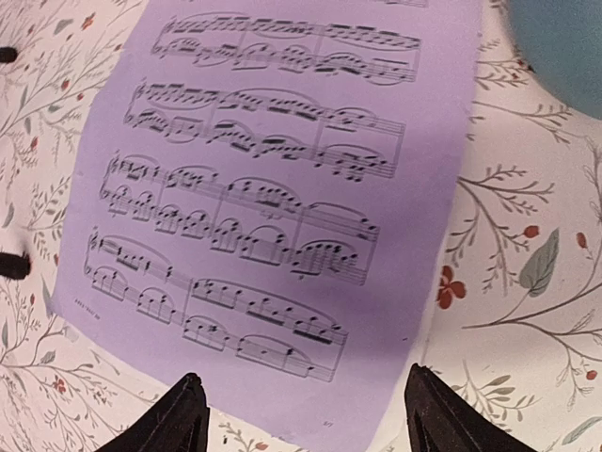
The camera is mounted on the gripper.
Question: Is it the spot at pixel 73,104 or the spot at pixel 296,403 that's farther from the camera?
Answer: the spot at pixel 73,104

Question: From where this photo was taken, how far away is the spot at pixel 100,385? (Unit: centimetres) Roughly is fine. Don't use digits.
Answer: sixteen centimetres

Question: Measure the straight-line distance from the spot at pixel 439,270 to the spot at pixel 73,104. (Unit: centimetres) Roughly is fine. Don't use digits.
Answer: twenty-five centimetres

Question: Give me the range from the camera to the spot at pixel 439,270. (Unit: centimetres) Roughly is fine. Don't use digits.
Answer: thirteen centimetres

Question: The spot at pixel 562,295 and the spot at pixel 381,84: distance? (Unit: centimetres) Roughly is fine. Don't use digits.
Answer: thirteen centimetres

